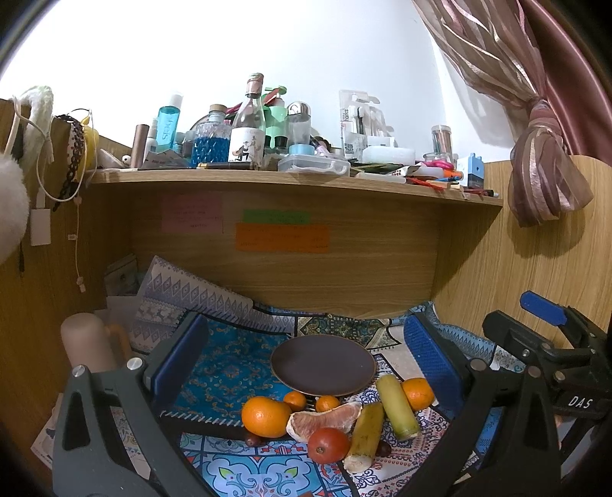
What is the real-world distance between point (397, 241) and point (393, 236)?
17 mm

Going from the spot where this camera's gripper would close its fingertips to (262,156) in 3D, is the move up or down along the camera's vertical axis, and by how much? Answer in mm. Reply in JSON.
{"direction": "up", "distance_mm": 163}

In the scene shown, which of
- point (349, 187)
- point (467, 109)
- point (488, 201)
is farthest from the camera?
point (467, 109)

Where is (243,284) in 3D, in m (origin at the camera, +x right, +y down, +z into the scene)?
(-0.140, 0.087, 0.516)

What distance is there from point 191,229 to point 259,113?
0.295 metres

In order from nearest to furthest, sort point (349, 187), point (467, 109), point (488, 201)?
point (349, 187), point (488, 201), point (467, 109)

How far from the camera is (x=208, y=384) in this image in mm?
321

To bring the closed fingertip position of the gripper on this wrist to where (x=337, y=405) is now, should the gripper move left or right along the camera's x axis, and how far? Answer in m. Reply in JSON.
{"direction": "right", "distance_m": 0.045}

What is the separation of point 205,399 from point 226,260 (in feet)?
0.982

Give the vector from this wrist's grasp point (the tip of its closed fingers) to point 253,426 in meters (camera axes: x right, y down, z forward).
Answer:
(-0.063, 0.183, 0.087)

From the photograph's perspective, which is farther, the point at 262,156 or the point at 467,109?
the point at 467,109

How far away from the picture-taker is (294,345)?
462 mm

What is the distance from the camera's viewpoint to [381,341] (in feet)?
1.706

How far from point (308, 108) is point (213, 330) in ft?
1.456

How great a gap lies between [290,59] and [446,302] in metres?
0.749

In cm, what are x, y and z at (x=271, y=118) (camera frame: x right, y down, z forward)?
(-6.5, -24.3, 39.8)

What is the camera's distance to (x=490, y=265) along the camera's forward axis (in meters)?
0.391

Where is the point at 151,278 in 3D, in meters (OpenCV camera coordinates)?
(-0.228, 0.048, 0.291)

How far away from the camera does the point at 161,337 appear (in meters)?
0.333

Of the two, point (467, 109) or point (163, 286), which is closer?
point (163, 286)

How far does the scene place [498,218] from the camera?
0.364 meters

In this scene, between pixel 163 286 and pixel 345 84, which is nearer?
pixel 163 286

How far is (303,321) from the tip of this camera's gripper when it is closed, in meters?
0.421

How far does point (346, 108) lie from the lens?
1.455 feet

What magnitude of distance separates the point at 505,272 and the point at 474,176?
0.213 meters

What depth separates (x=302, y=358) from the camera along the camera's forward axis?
1.410ft

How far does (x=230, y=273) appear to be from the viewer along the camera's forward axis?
19.94 inches
